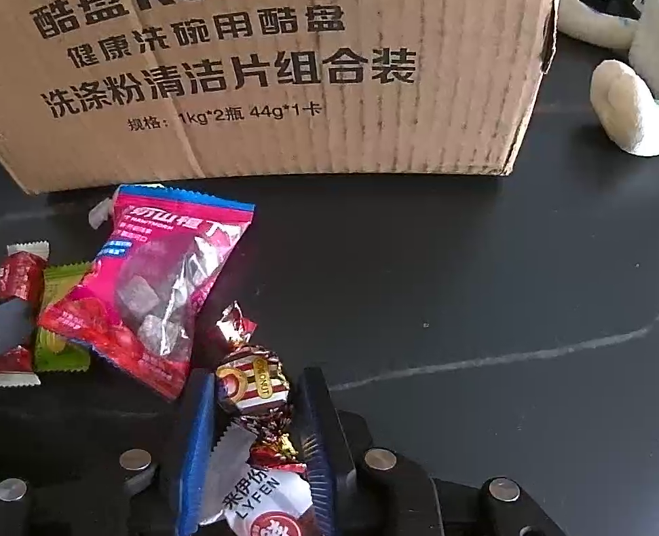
Query: Would point 30,380 be more than 8.8cm from the camera in this shot? (yes/no)
Result: Yes
Query: distance from camera to point 172,18 in cm? Reply in plain English.
Result: That's 10.2cm.
Query: How far from point 11,88 is point 168,455 in cm? Reply in plain English.
Result: roughly 14.5cm
Query: Say the depth of point 11,88. Answer in cm. Reply in plain English.
Result: Approximately 11.5cm.
Query: Give the depth of point 117,181 relative to the camera. Answer in cm. Reply in plain English.
Result: It's roughly 16.6cm from the lens.
Query: What depth does the camera see point 193,450 at in cm? Reply in plain English.
Result: It's roughly 7.9cm from the lens.
